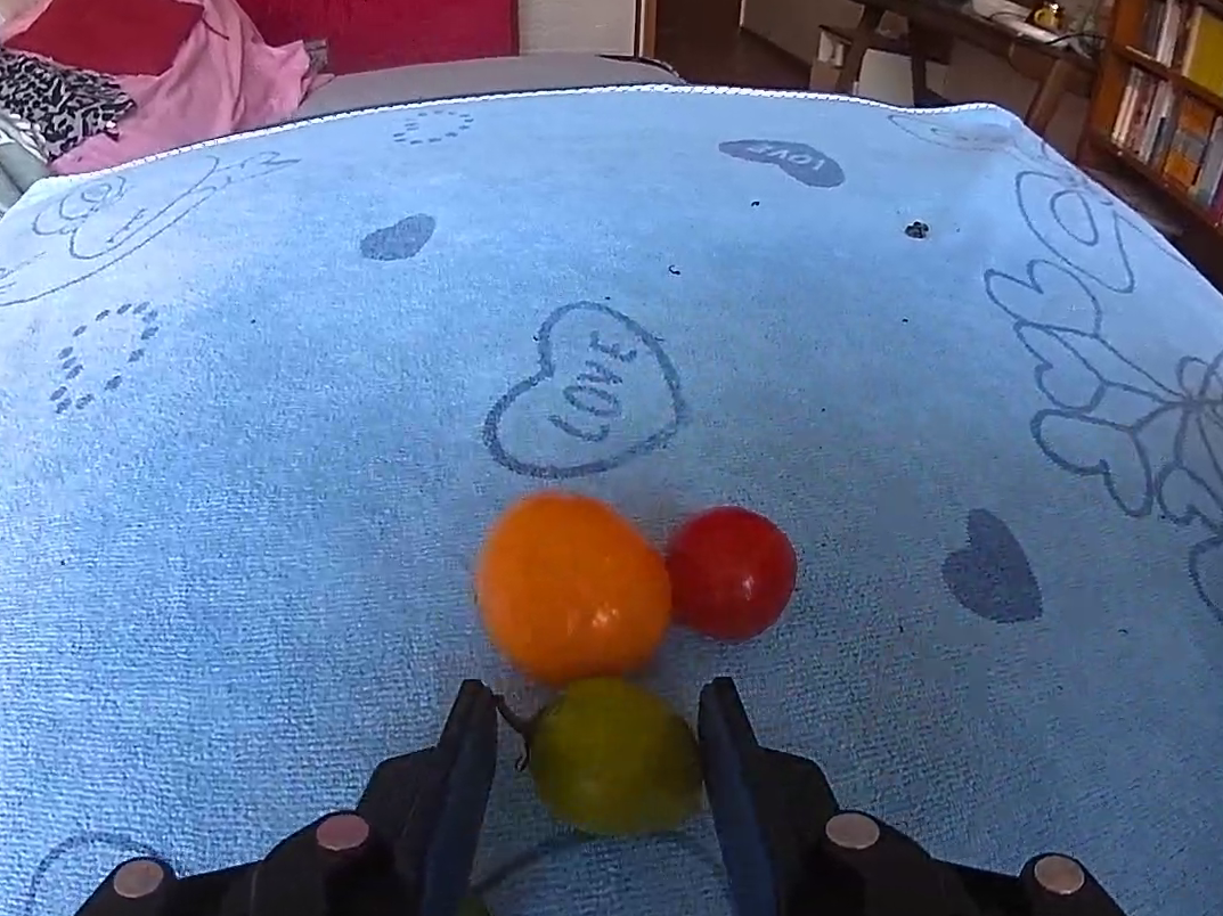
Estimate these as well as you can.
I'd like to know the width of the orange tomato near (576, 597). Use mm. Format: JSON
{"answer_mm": 40}

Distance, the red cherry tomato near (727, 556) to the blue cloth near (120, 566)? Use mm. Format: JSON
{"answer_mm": 154}

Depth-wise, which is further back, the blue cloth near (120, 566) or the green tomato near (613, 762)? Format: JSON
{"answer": "blue cloth"}

